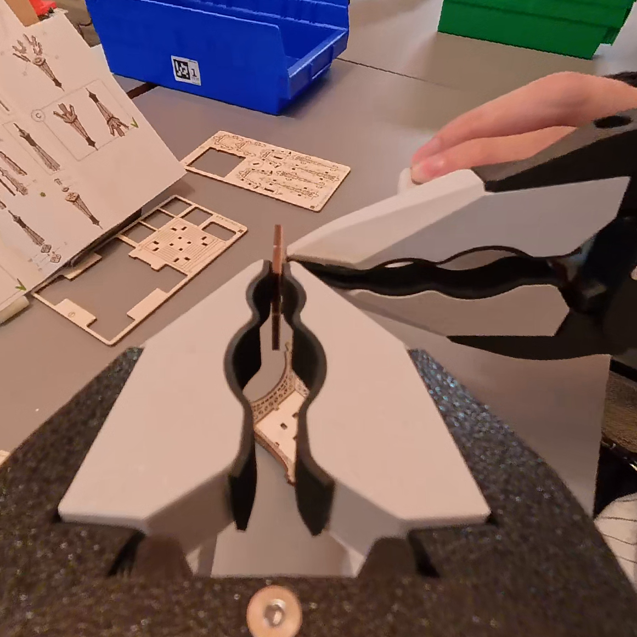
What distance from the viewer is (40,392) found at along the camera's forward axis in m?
0.273

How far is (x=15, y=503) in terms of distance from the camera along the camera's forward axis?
6.2 cm

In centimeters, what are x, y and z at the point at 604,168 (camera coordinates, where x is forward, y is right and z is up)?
(13.3, 8.0, 4.2)

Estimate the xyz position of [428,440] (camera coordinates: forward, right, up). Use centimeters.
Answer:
(7.8, 1.8, -2.1)

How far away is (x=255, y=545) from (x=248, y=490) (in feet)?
0.092

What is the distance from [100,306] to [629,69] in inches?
35.26

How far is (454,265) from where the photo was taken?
0.565 ft

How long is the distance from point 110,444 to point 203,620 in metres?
0.035

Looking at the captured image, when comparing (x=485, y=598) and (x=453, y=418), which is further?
(x=453, y=418)

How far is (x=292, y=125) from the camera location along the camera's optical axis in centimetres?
54.3

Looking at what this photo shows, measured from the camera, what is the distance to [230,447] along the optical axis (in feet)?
0.241

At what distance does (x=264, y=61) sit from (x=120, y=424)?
533 millimetres

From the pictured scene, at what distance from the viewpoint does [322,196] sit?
0.444 m

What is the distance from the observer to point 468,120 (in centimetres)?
16.7

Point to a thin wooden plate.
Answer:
(276,249)

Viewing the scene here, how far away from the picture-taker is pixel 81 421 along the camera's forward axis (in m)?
0.076
